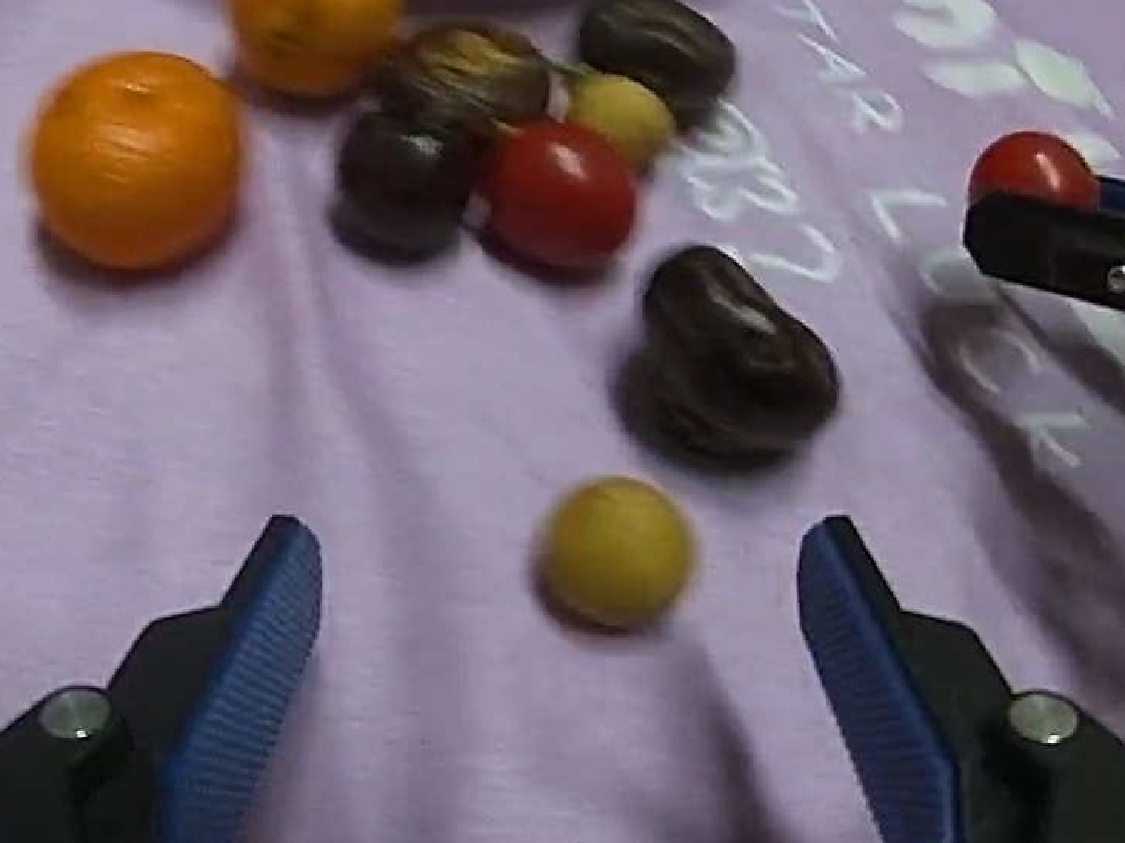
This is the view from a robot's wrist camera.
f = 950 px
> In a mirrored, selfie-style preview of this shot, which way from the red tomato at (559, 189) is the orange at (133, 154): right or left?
right
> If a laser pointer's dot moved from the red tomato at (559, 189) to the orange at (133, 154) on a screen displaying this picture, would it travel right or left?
left
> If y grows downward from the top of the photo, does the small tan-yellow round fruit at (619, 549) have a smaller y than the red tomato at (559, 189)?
no
